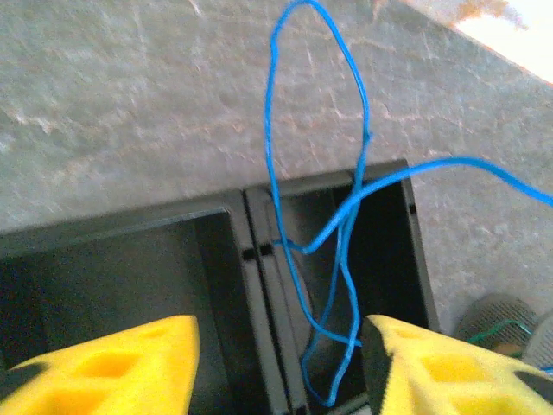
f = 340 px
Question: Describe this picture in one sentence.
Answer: A gripper with yellow fingers is above black bins on a grey mottled surface, with a looped blue cord hanging over and into one of the bins.

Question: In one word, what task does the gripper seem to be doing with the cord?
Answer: Moving

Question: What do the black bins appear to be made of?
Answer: They appear to be made of plastic.

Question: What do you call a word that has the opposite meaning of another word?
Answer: It is called an antonym.

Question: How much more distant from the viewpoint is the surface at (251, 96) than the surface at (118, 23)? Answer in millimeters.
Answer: 39

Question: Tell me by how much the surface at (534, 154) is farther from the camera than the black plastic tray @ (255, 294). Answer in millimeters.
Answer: 267

